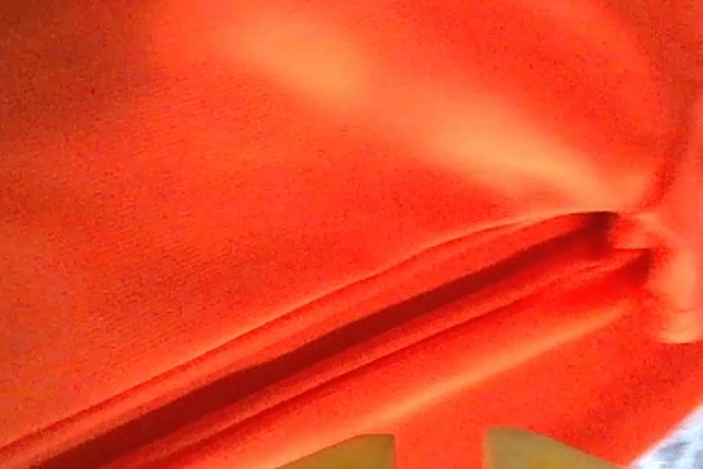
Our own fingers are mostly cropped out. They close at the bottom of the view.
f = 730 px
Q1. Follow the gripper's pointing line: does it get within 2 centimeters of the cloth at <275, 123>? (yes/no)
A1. No

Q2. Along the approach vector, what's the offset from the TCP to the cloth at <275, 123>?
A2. 9.2 centimeters

